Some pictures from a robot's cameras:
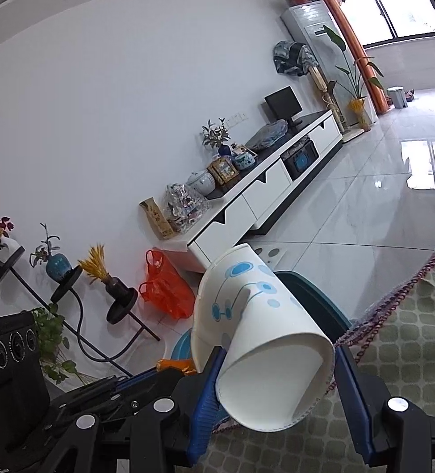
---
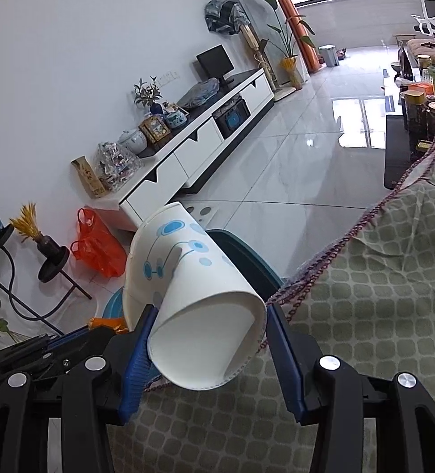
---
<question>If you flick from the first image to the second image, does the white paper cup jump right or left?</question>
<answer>left</answer>
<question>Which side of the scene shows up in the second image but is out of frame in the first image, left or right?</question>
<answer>right</answer>
